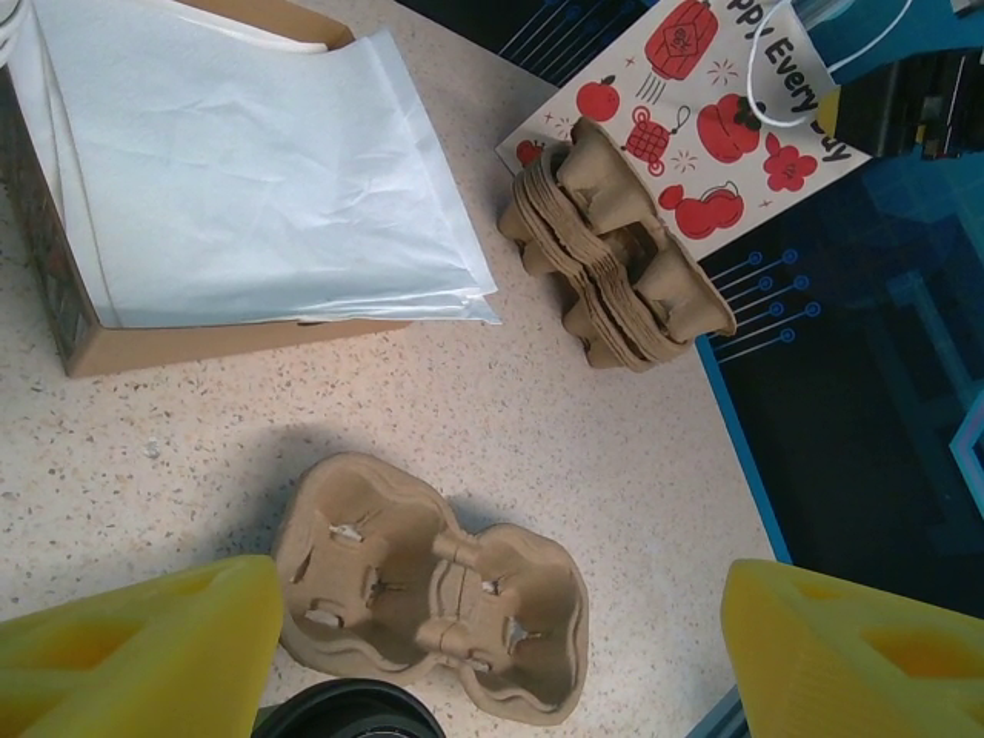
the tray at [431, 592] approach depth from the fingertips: 158 mm
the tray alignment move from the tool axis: left: 36 mm, down: 175 mm
